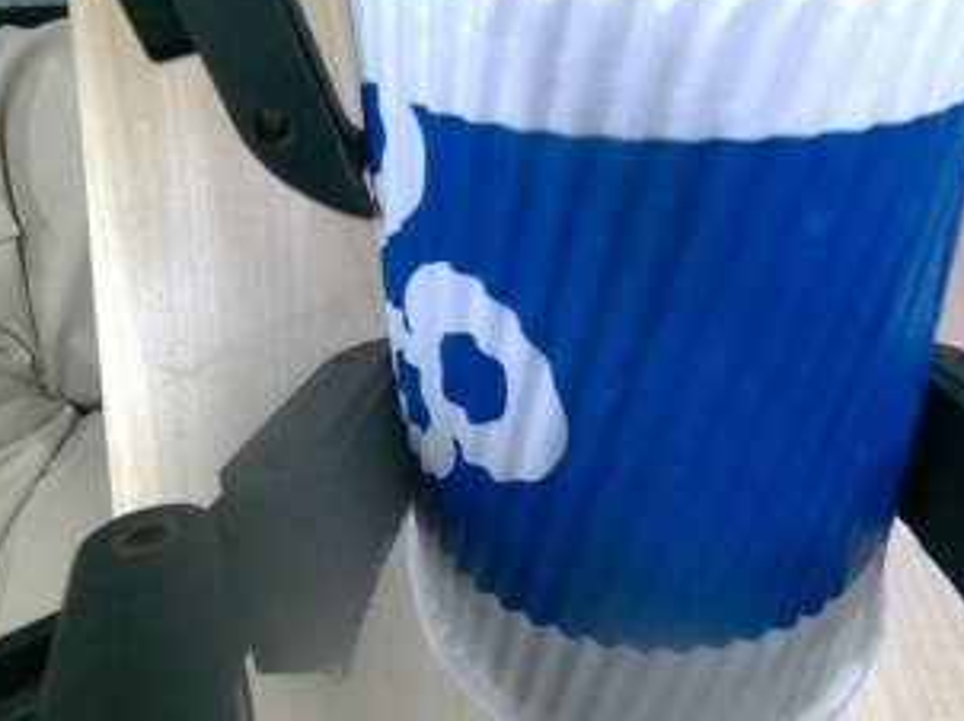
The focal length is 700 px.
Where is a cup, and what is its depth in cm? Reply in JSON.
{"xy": [675, 129], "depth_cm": 5.1}
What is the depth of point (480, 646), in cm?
8.0
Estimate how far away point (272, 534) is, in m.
0.063
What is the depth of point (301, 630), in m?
0.066
